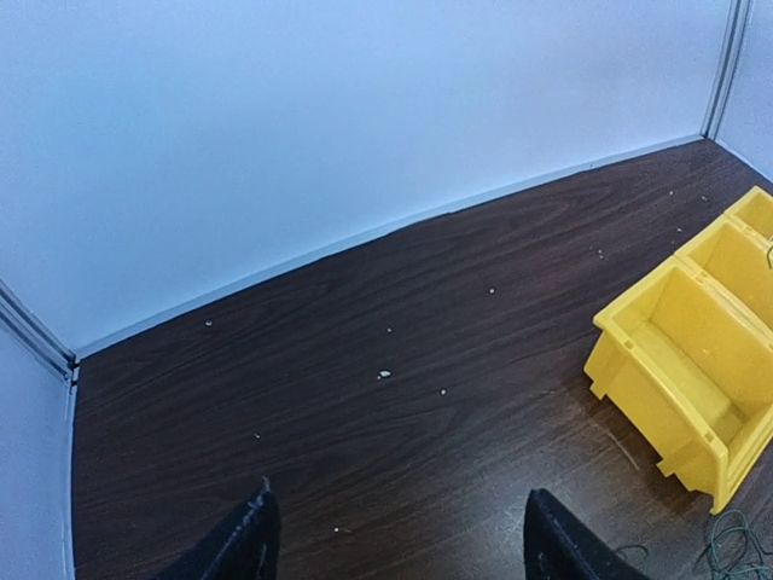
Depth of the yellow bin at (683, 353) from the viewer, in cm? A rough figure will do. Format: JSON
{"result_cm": 32}
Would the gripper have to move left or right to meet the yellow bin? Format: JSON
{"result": "right"}
